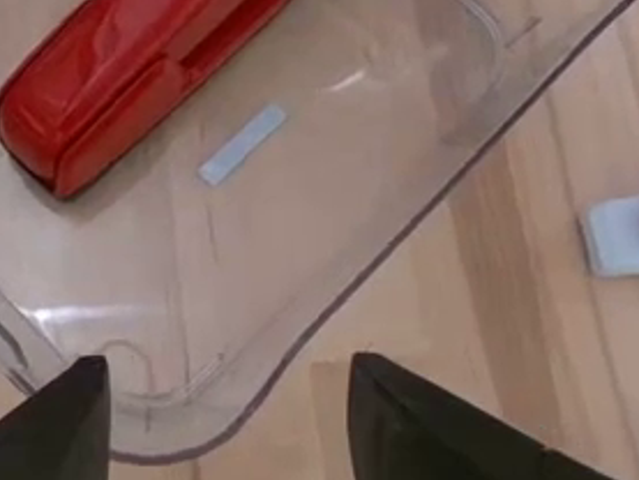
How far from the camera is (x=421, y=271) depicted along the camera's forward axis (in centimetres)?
30.9

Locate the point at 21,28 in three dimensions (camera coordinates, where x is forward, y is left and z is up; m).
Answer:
(0.298, 0.124, 0.089)

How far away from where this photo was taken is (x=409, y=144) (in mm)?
322

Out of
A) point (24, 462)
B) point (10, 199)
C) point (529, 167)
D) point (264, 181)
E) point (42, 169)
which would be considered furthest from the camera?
point (529, 167)

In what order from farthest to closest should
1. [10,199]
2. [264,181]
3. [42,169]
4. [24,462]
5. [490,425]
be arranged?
[264,181]
[10,199]
[42,169]
[490,425]
[24,462]

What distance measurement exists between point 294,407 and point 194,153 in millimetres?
107

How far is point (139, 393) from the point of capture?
272mm

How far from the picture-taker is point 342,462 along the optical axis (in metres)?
0.283

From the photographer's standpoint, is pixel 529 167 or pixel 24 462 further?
pixel 529 167

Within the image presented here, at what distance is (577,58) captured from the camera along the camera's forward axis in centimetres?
34.9

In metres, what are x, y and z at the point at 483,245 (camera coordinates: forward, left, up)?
(0.317, -0.063, -0.003)

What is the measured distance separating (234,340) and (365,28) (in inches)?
5.72

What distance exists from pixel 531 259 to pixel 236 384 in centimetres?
12.8

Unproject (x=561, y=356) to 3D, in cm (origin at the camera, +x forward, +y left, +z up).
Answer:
(31.3, -9.1, -4.5)

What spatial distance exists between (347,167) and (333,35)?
5.9 cm

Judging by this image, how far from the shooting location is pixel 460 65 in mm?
336

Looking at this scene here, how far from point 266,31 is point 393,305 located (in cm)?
12.6

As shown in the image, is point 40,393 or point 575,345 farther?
point 575,345

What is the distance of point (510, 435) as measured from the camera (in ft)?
0.277

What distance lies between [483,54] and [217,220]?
0.447ft

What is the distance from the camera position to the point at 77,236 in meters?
0.281

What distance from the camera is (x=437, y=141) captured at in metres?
0.325
